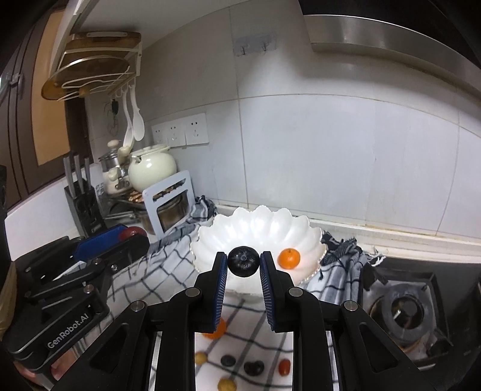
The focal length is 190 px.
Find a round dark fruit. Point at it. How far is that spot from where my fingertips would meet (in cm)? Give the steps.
Where the fingertips would meet: at (244, 257), depth: about 12.9 cm
Round dark fruit: at (243, 260), depth: about 12.1 cm
Ahead = object depth - fingertip depth = 12.1 - 12.9 = -0.8 cm
Right of the fingertips: about -0.1 cm
Down from the fingertips: about -0.1 cm
Total distance = sqrt(ahead^2 + right^2 + down^2) = sqrt((-0.8)^2 + (-0.1)^2 + (-0.1)^2) = 0.8 cm
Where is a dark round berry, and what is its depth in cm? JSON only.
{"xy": [228, 360], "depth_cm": 20.3}
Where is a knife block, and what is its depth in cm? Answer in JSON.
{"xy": [84, 207], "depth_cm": 40.7}
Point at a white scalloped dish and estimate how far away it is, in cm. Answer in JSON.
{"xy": [263, 230], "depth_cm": 48.2}
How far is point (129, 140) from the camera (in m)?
0.50
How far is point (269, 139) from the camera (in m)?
0.43
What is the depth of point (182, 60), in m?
0.41
